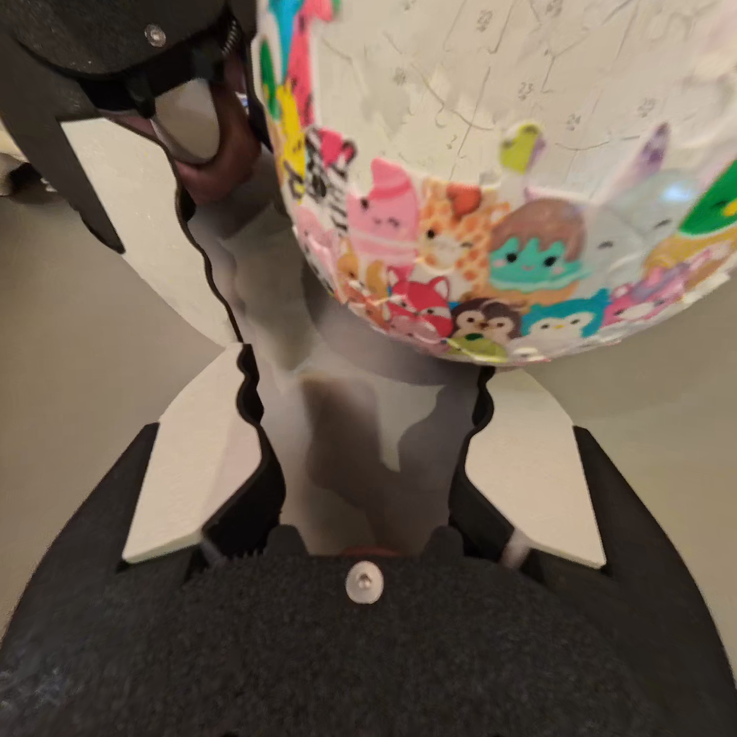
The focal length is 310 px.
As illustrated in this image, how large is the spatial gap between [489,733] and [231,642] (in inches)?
1.34

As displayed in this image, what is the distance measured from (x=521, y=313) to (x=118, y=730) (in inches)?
3.26

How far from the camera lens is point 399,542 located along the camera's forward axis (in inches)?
5.19

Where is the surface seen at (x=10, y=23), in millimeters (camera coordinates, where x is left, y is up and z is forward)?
(101, 97, 87)

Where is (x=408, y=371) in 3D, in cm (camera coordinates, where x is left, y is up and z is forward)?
(-1.9, -0.1, 15.0)

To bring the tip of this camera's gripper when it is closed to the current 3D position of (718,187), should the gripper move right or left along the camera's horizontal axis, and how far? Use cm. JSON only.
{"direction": "right", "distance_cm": 4.9}

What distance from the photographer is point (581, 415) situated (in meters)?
0.129

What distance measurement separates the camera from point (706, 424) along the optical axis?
0.119 metres

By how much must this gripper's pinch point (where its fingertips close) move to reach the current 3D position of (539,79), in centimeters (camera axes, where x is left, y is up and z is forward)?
(-2.2, 2.6, -10.4)

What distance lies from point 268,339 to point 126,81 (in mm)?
108

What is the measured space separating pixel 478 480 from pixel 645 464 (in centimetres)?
9.7

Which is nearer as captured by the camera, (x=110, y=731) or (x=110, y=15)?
(x=110, y=731)

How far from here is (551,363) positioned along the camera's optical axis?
0.137m

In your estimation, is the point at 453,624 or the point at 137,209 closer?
the point at 453,624

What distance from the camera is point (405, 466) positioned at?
13.9 centimetres

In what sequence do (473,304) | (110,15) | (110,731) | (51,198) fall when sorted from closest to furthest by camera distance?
(110,731) < (473,304) < (110,15) < (51,198)

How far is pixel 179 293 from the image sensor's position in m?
0.123

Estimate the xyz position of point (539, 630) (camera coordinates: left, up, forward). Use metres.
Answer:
(-0.024, -0.037, 0.044)

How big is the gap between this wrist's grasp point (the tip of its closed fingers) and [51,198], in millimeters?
305

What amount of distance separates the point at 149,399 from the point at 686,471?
0.255 meters

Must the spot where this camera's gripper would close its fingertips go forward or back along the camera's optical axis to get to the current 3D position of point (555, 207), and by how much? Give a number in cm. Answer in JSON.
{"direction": "back", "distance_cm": 9.8}

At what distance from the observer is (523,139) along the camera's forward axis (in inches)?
1.65

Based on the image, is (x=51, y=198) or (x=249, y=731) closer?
(x=249, y=731)

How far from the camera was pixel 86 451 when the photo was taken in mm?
179

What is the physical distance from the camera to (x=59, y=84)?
3.81 inches

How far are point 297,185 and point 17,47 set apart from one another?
0.108 meters

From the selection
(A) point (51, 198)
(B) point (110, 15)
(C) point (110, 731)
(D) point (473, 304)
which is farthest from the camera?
(A) point (51, 198)
